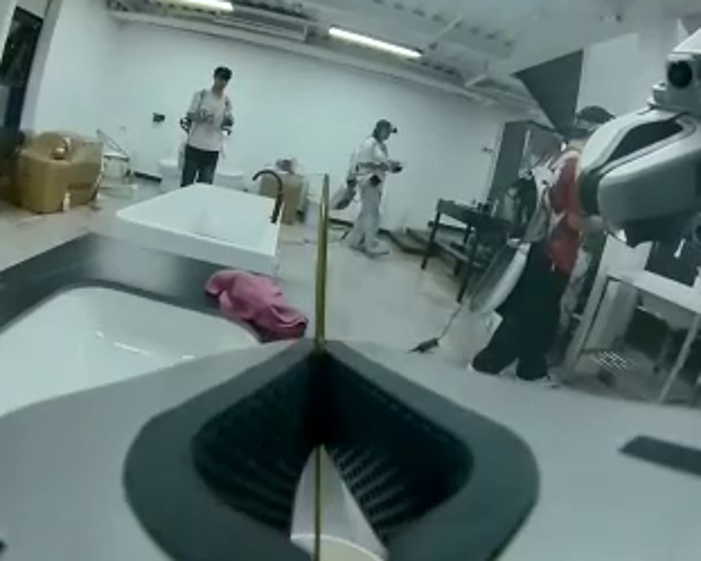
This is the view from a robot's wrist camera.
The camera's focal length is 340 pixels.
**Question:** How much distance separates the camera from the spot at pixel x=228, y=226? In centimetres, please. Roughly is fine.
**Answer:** Looks like 250cm.

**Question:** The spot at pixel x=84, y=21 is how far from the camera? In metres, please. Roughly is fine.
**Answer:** The spot at pixel x=84, y=21 sits about 2.81m away.

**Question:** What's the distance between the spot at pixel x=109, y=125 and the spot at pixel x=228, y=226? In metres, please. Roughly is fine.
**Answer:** I'd say 3.42m.

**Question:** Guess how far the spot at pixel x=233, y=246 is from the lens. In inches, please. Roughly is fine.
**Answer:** I'd say 54in.

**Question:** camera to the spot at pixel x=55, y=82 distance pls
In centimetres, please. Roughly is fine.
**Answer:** Somewhere near 287cm.

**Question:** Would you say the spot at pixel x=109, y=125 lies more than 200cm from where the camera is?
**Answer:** yes

